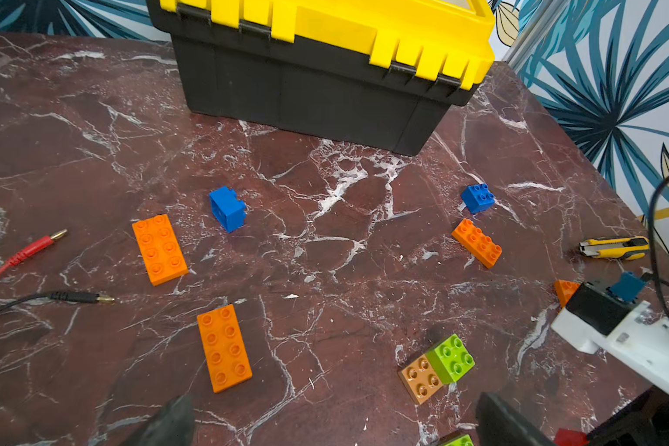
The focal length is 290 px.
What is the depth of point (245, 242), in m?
0.318
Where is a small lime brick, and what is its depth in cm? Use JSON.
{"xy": [453, 359], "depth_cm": 28.3}
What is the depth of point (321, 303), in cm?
30.7
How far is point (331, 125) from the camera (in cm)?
39.9
